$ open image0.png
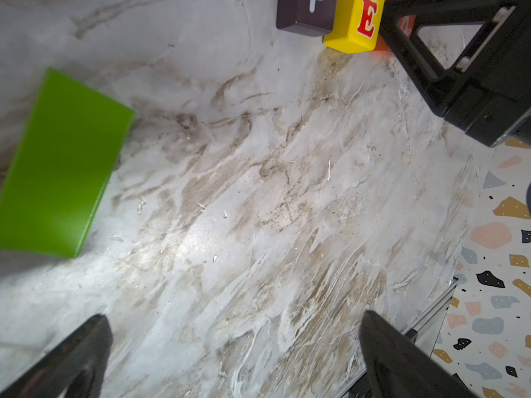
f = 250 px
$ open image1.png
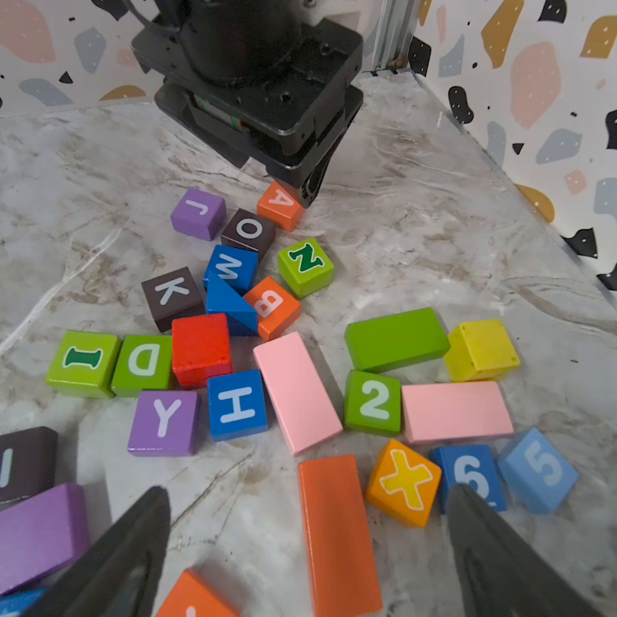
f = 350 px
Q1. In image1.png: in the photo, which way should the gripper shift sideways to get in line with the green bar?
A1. Right.

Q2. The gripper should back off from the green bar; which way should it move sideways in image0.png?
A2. Right.

